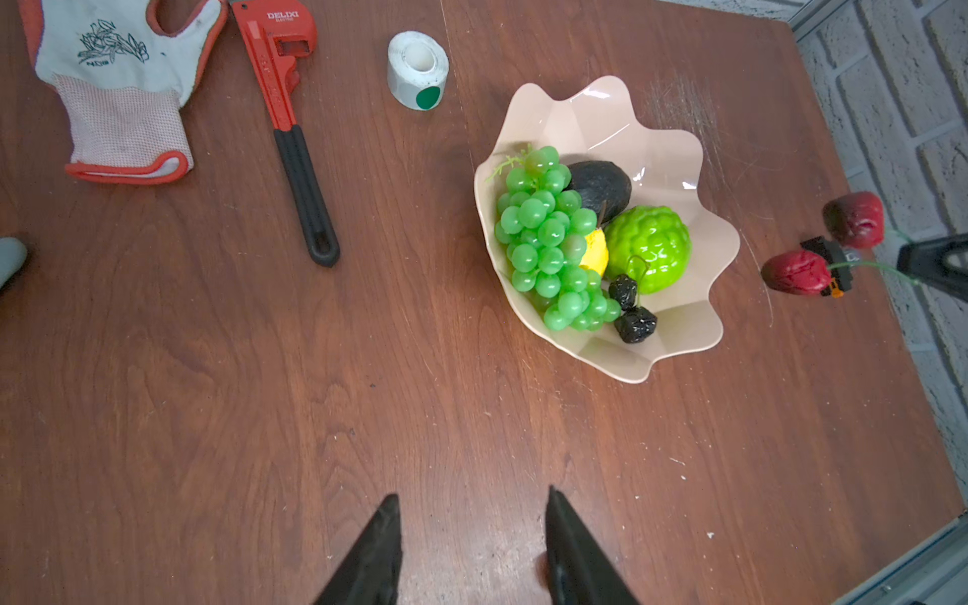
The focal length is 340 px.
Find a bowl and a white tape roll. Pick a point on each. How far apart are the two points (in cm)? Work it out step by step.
Bowl: at (590, 124), depth ≈ 33.3 cm
White tape roll: at (418, 66), depth ≈ 31.8 cm
Offset across the image ≈ 17.1 cm
Depth offset = 33.3 - 31.8 = 1.5 cm
Total distance = √(offset across the image² + depth offset²) = √(17.1² + 1.5²) = 17.2 cm
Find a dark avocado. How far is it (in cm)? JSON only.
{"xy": [603, 185], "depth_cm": 29.7}
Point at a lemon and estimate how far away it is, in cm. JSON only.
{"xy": [596, 255], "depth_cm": 28.4}
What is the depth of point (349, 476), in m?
0.252
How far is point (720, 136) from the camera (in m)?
0.464
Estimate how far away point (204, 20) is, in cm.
27.8
